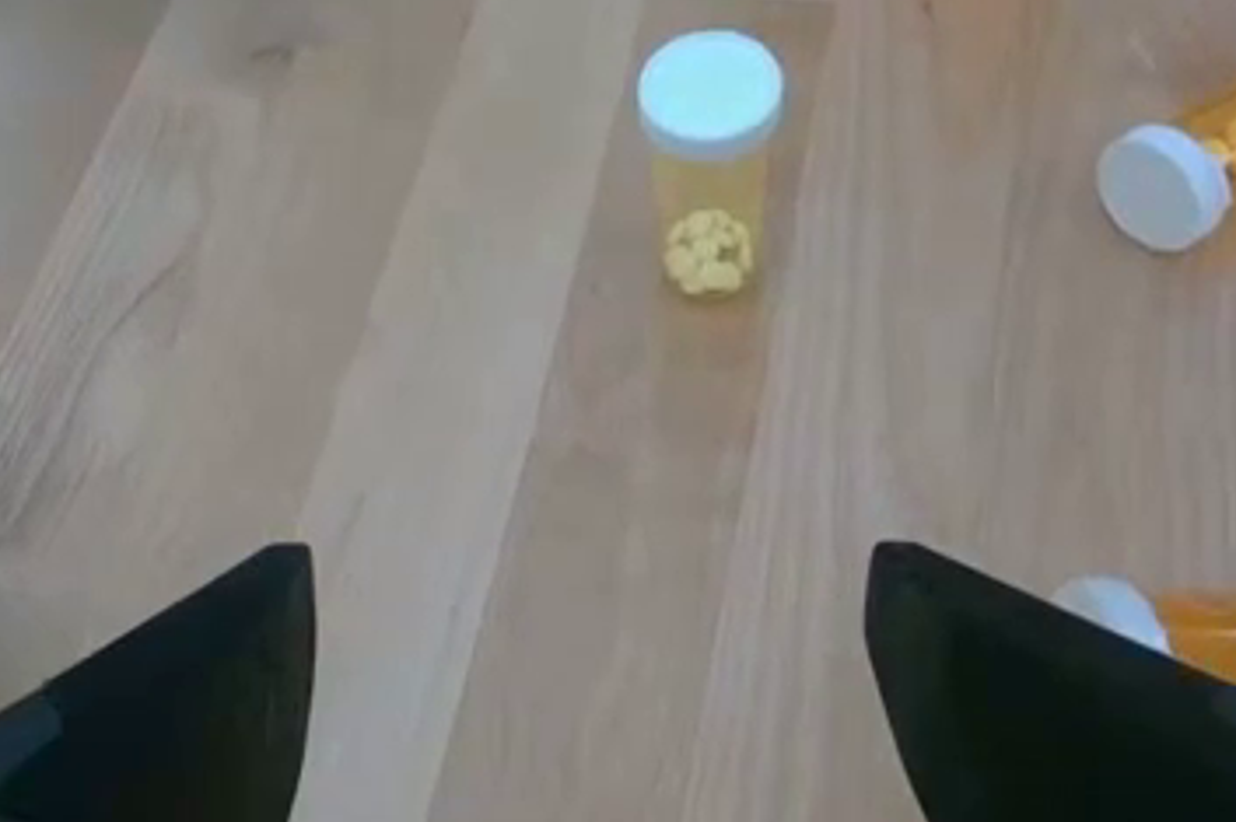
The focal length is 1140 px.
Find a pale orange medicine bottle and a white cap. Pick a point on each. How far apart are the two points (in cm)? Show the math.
Pale orange medicine bottle: pixel (1188, 166), depth ~ 22.3 cm
White cap: pixel (712, 89), depth ~ 20.8 cm
Difference across the image ~ 9.9 cm
Depth difference = 22.3 - 20.8 = 1.5 cm
Total distance = sqrt(difference across the image**2 + depth difference**2) = sqrt(9.9**2 + 1.5**2) = 10.0 cm
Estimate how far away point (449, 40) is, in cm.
30.6
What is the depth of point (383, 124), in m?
0.297
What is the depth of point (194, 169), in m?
0.302
